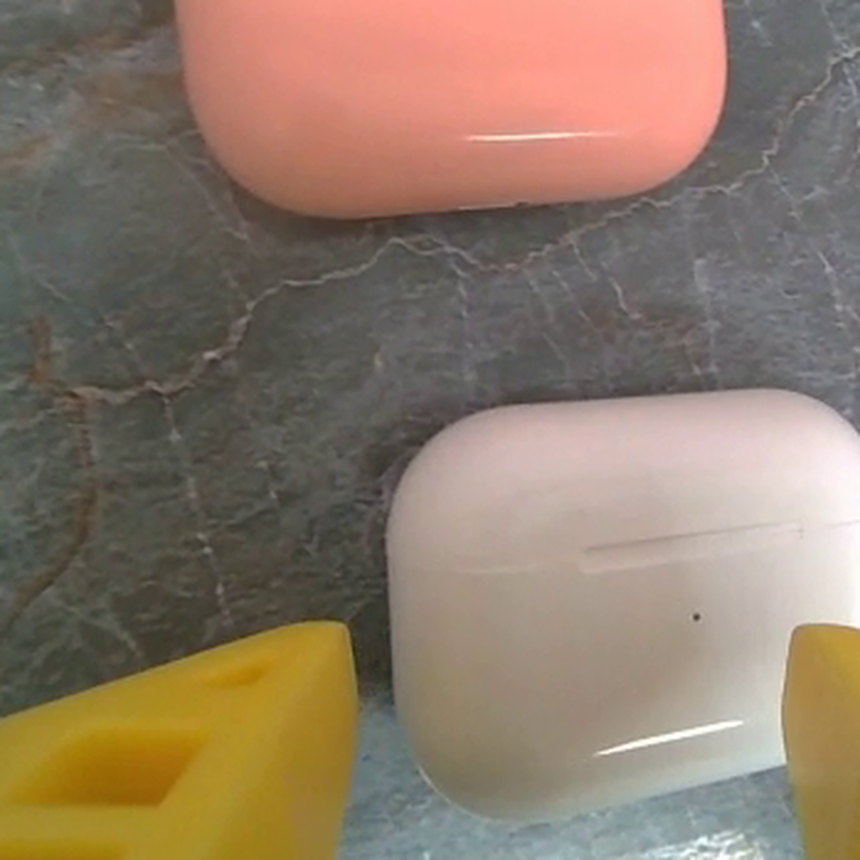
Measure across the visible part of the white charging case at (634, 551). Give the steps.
Real size: about 4.3 cm
Endpoints: (624, 401), (652, 794)
Size in the image = sqrt((652 - 624)^2 + (794 - 401)^2) = 394 px
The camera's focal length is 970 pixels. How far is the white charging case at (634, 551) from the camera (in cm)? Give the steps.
Distance = focal length * real size / size in the image = 970 * 4.3 / 394 = 10.6 cm
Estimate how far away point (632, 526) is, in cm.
10.2
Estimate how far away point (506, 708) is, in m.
0.098
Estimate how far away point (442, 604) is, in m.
0.097
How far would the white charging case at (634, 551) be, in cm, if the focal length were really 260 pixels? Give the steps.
Distance = focal length * real size / size in the image = 260 * 4.3 / 394 = 2.8 cm
